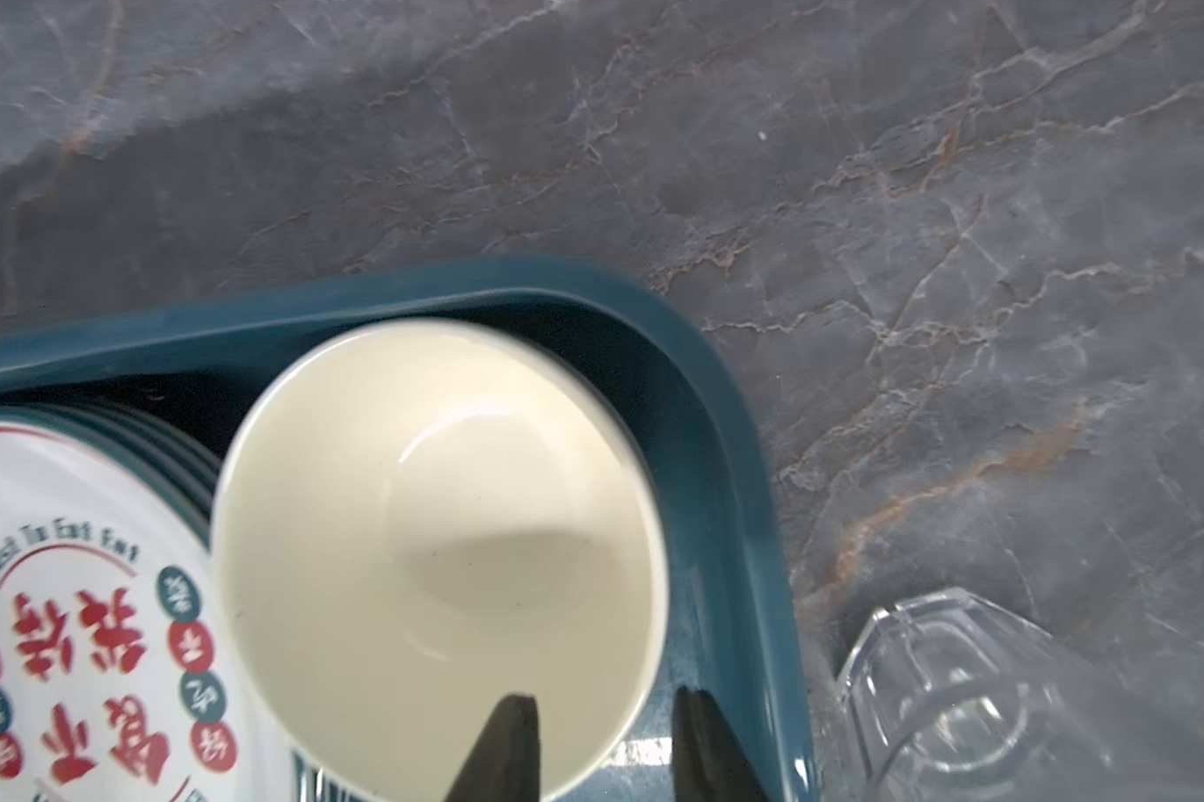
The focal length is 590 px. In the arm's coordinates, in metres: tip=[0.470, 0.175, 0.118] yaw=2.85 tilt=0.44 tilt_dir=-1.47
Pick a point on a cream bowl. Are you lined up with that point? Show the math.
Cream bowl: at (442, 557)
Spot straight below the gripper: (628, 602)
Error right in the picture ≈ -0.062 m
Error up in the picture ≈ -0.005 m, after correcting for the viewing angle (in raw pixels, the point is above the landing spot)
Picture right, in the arm's axes = (cos(yaw), sin(yaw)) = (cos(2.85), sin(2.85)) = (-0.958, 0.287)
Picture up, in the arm's axes = (-sin(yaw), cos(yaw)) = (-0.287, -0.958)
Move = error right × picture right + error up × picture up = -0.062 × (-0.958, 0.287) + (-0.005) × (-0.287, -0.958) = (0.061, -0.013) m
Goal = tip + move = (0.470, 0.175) + (0.061, -0.013) = (0.531, 0.162) m
Distance to move = √(0.061² + (-0.013)²) = 0.062 m
Lined up (within 0.02 m)? 0.062 ≥ 0.02, so no
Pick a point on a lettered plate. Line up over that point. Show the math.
Lettered plate: at (68, 766)
Spot straight below the gripper: (628, 602)
Error right in the picture ≈ -0.207 m
Error up in the picture ≈ -0.085 m
Picture right, in the arm's axes = (cos(yaw), sin(yaw)) = (cos(2.85), sin(2.85)) = (-0.958, 0.287)
Picture up, in the arm's axes = (-sin(yaw), cos(yaw)) = (-0.287, -0.958)
Move = error right × picture right + error up × picture up = -0.207 × (-0.958, 0.287) + (-0.085) × (-0.287, -0.958) = (0.223, 0.022) m
Goal = tip + move = (0.470, 0.175) + (0.223, 0.022) = (0.693, 0.197) m
Distance to move = √(0.223² + 0.022²) = 0.224 m
Lined up before the move (within 0.02 m)? 0.224 ≥ 0.02, so no
